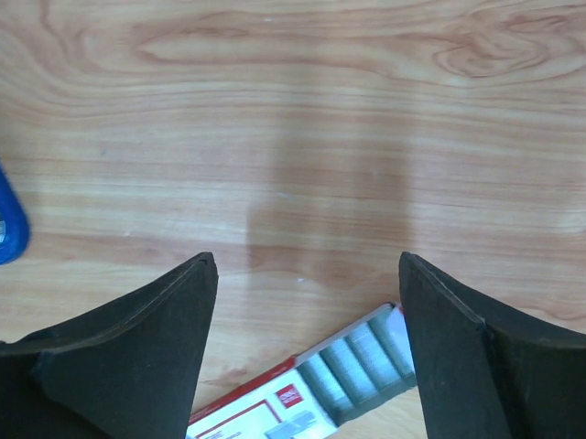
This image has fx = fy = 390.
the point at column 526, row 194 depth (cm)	16.8
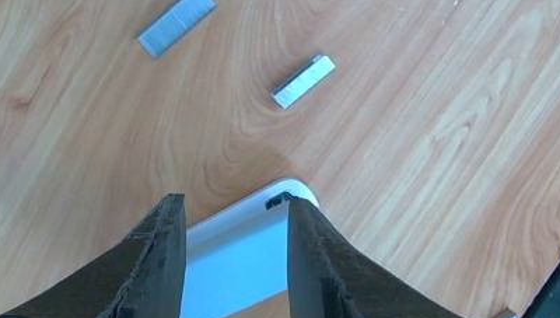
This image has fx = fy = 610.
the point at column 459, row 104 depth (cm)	28.6
